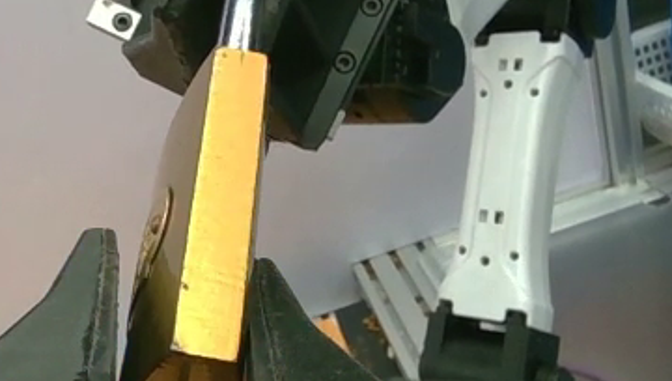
Say which is nearer to the lens: the spot at pixel column 271, row 380 or the spot at pixel column 648, row 53.
spot at pixel column 271, row 380
By what amount is the spot at pixel column 572, row 348 deeper than the spot at pixel column 308, row 380, in centimetres?
62.3
Identify the one closer to the camera: the spot at pixel column 540, row 157 or the spot at pixel column 587, row 178.
spot at pixel column 540, row 157
Can you tell how far the spot at pixel column 404, row 170 is from the camera, in centimetres?
86.6
How distant is the spot at pixel column 271, row 380 from the spot at pixel column 404, row 170, in centimetres?
78.1
